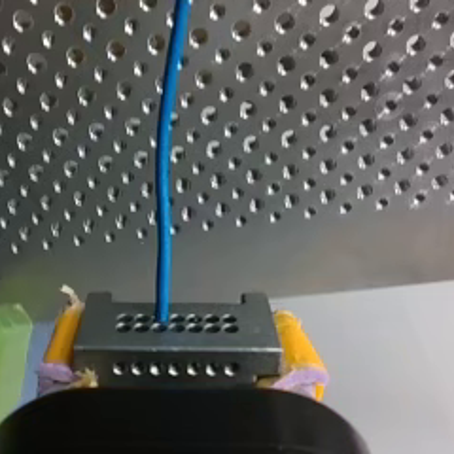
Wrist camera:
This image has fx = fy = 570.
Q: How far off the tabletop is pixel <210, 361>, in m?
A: 0.197
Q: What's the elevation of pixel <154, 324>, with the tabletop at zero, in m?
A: 0.189
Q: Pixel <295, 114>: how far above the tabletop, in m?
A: 0.000
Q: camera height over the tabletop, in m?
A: 0.263
